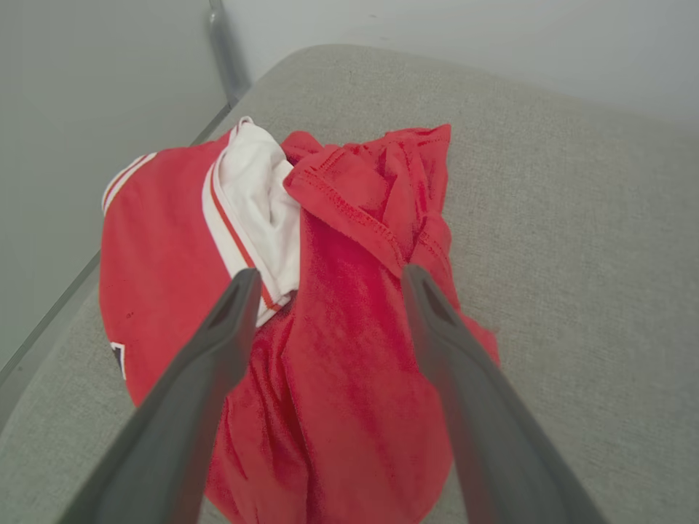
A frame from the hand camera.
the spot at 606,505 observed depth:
18.4 cm
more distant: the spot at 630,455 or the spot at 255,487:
The spot at 630,455
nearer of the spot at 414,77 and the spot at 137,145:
The spot at 414,77
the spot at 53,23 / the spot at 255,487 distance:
52.9 cm
